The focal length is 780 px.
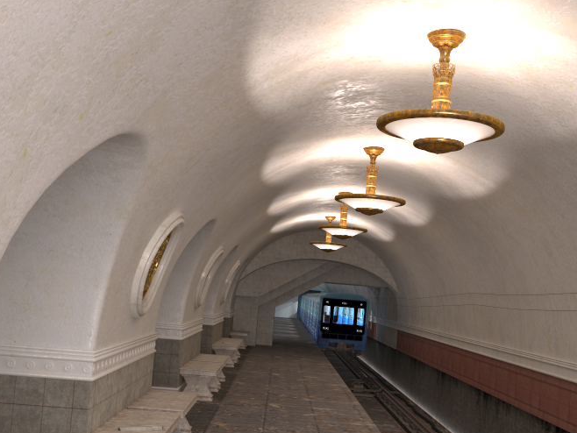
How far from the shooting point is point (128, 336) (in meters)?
8.15

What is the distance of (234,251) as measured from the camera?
18.0m

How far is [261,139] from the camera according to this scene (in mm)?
8657

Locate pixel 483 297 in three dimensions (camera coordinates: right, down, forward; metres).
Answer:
(3.73, 1.55, 14.74)

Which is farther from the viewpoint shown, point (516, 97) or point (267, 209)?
point (267, 209)

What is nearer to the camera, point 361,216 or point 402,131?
point 402,131

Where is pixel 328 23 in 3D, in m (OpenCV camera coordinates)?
(0.29, -1.39, 5.68)

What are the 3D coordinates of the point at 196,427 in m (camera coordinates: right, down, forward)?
(-1.21, 2.79, 10.16)

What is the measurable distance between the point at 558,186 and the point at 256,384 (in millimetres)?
8444

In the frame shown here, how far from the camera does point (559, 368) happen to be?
1082 cm

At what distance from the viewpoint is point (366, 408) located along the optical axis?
70.4 feet

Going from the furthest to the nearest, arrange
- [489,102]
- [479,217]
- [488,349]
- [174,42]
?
[488,349]
[479,217]
[489,102]
[174,42]

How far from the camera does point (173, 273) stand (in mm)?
12594

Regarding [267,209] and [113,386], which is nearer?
[113,386]

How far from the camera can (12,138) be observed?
360cm

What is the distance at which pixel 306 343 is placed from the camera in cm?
3050

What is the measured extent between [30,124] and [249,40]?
80.1 inches

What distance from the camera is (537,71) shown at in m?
6.64

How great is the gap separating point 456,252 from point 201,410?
6.41m

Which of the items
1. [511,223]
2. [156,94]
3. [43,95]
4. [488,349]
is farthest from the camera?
[488,349]

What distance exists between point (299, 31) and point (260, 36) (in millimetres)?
400

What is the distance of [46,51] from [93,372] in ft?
12.8

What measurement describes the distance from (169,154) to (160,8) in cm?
250
